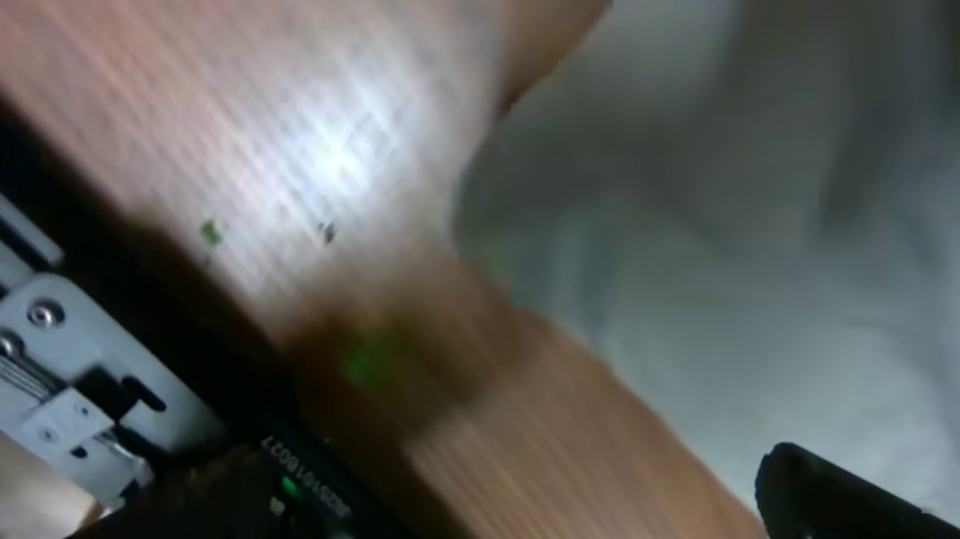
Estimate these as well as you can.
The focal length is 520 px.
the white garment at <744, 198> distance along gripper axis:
8 cm.
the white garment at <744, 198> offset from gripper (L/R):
7 cm right.
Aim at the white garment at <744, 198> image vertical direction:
Up.
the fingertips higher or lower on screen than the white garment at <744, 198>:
Lower.
